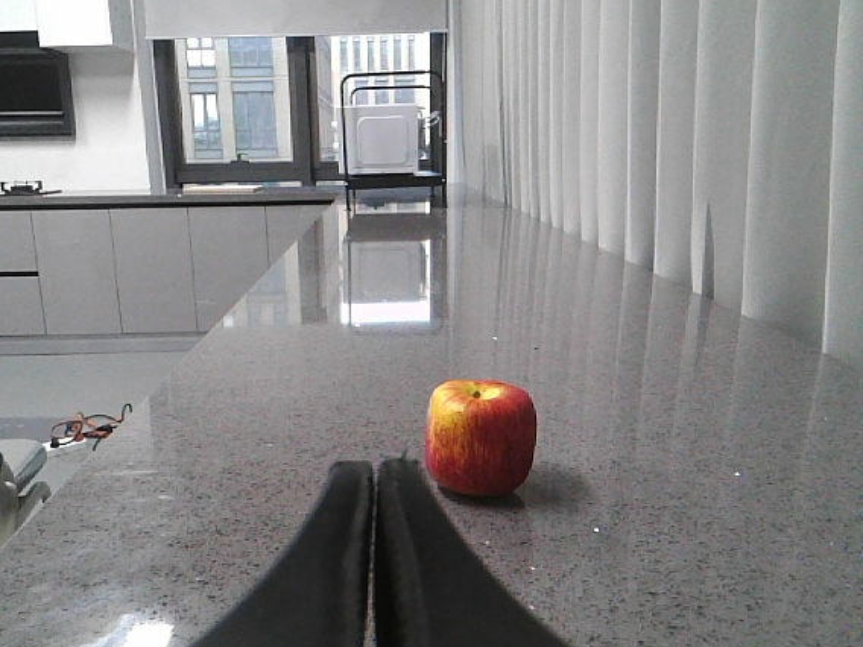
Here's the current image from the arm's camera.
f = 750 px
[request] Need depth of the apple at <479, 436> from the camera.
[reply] The apple at <479, 436> has a depth from the camera of 44.2 centimetres.
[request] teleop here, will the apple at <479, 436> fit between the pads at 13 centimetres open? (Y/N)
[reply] Y
